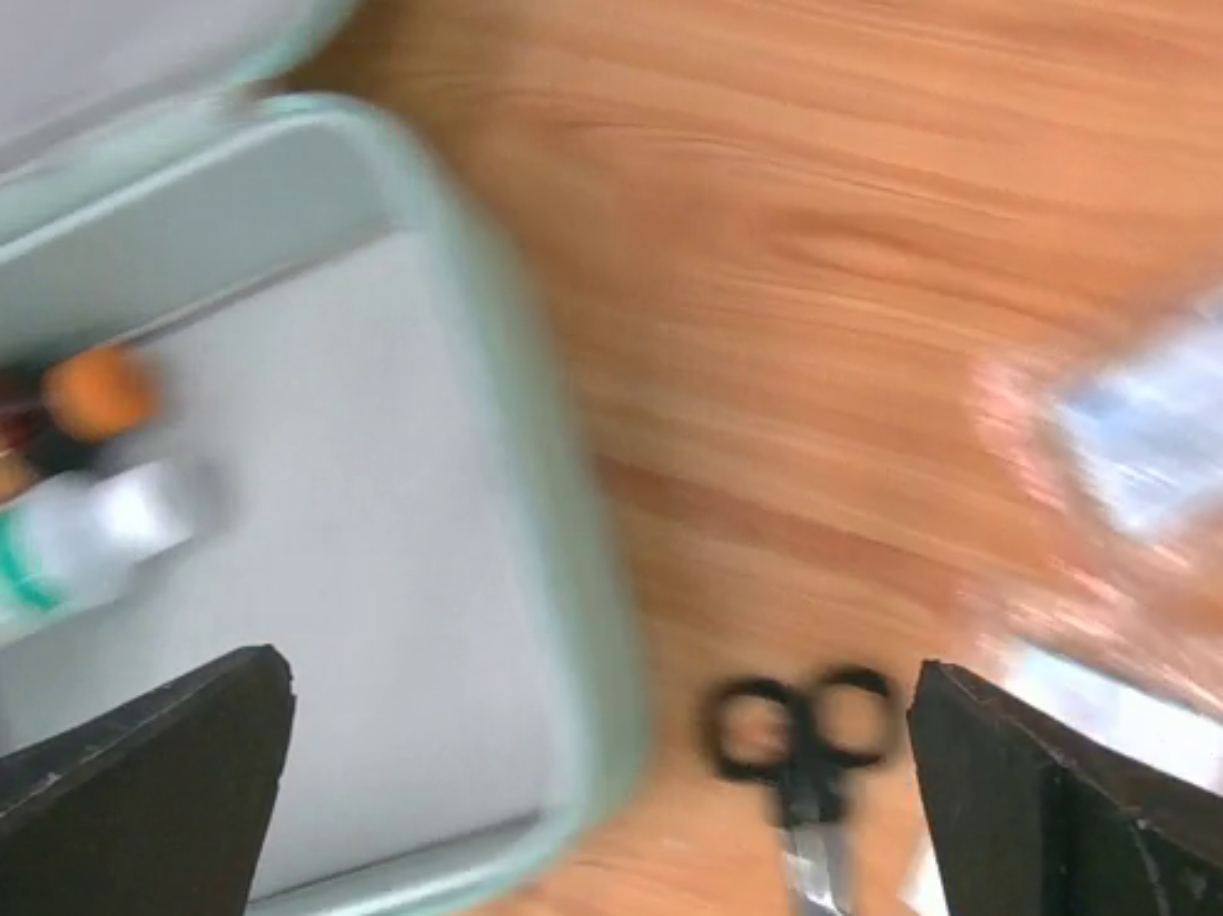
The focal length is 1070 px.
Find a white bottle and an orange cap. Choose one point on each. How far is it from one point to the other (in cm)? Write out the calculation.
White bottle: at (33, 565), depth ≈ 34.3 cm
Orange cap: at (97, 382), depth ≈ 35.2 cm
Gap across the image ≈ 6.3 cm
Depth gap = 35.2 - 34.3 = 0.9 cm
Distance = sqrt(gap across the image^2 + depth gap^2) = sqrt(6.3^2 + 0.9^2) = 6.4 cm
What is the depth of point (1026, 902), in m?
0.103
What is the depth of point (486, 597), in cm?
35.2
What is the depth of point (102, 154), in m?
0.302
